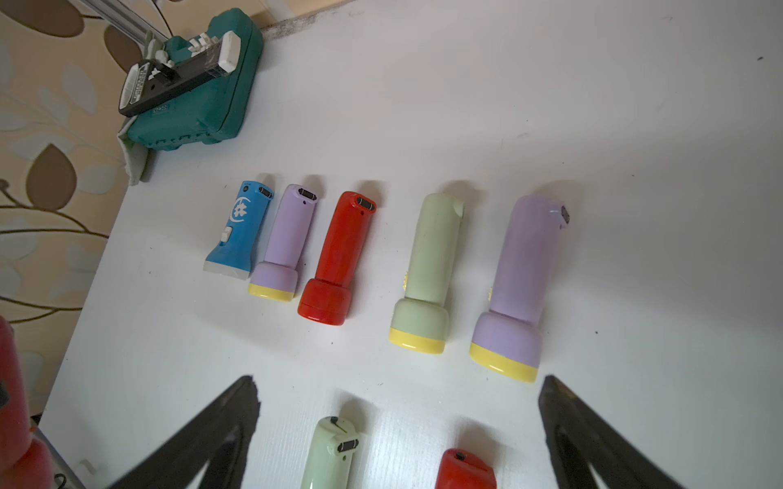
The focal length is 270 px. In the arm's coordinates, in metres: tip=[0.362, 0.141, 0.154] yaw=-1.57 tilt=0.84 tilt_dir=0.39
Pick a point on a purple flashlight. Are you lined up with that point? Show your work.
Purple flashlight: pixel (507, 337)
Where the gripper would land if it went straight down: (469, 359)
Gap right in the picture ≈ 0.031 m
Gap up in the picture ≈ 0.017 m
Picture right, in the arm's axes = (cos(yaw), sin(yaw)) = (cos(-1.57), sin(-1.57)) = (0.001, -1.000)
Picture up, in the arm's axes = (-sin(yaw), cos(yaw)) = (1.000, 0.001)
Move = gap right × picture right + gap up × picture up = 0.031 × (0.001, -1.000) + 0.017 × (1.000, 0.001) = (0.017, -0.031) m
Target = tip + move = (0.362, 0.141) + (0.017, -0.031) = (0.379, 0.110) m
Distance to move = √(0.017² + (-0.031)²) = 0.035 m
Lined up (within 0.02 m)? 0.035 ≥ 0.02, so no
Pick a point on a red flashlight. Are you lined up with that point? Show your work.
Red flashlight: pixel (324, 302)
Where the gripper would land if it went straight down: (469, 359)
Gap right in the picture ≈ -0.125 m
Gap up in the picture ≈ 0.042 m
Picture right, in the arm's axes = (cos(yaw), sin(yaw)) = (cos(-1.57), sin(-1.57)) = (0.001, -1.000)
Picture up, in the arm's axes = (-sin(yaw), cos(yaw)) = (1.000, 0.001)
Move = gap right × picture right + gap up × picture up = -0.125 × (0.001, -1.000) + 0.042 × (1.000, 0.001) = (0.042, 0.125) m
Target = tip + move = (0.362, 0.141) + (0.042, 0.125) = (0.404, 0.266) m
Distance to move = √(0.042² + 0.125²) = 0.132 m
Lined up (within 0.02 m)? 0.132 ≥ 0.02, so no
